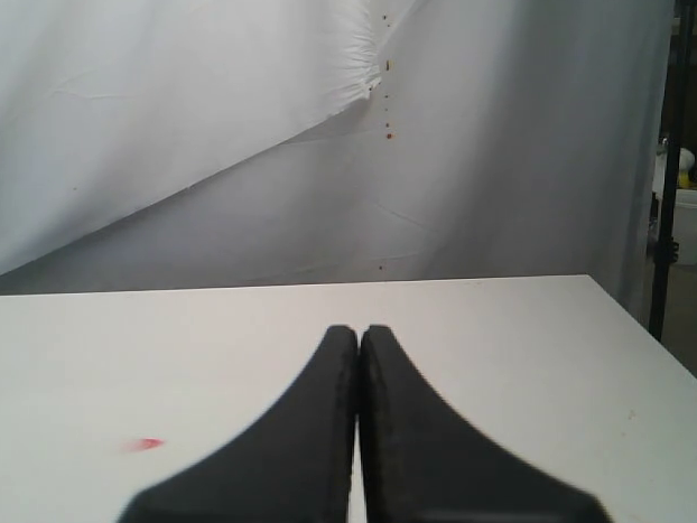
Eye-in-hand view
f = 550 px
What's the z-distance of the table @ (531,352) from the camera?
557 millimeters
At what distance from the camera does the black pole @ (670,178) appear?
898 millimeters
Which lies at a shorter distance from the camera: the spot at (117,220) or the spot at (556,469)?
the spot at (556,469)
How far from the black pole @ (670,178) is the spot at (169,81)?
809 millimeters
How far is the spot at (169,81) from me, looking through this camera?
835 millimeters
What's the z-distance of the spot at (510,174) from the camera?
933 millimeters
